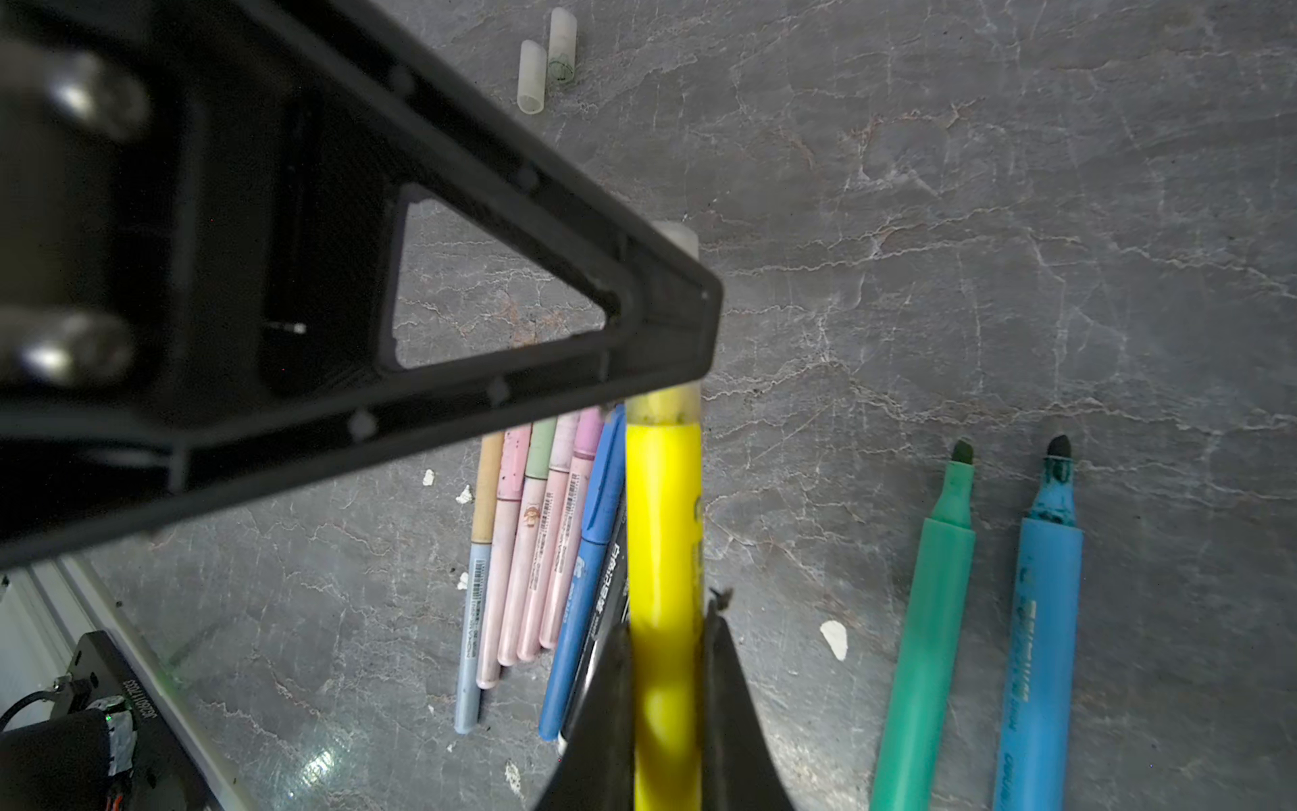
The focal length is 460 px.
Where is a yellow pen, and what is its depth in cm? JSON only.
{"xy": [664, 415], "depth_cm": 8.5}
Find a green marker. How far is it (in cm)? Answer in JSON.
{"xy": [934, 615], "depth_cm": 14.5}
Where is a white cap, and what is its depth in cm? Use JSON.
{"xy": [533, 55], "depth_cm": 27.4}
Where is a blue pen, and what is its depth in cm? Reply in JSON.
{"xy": [1047, 589], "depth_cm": 13.5}
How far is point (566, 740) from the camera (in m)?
0.069
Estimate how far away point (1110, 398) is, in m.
0.148
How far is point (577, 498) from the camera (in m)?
0.202
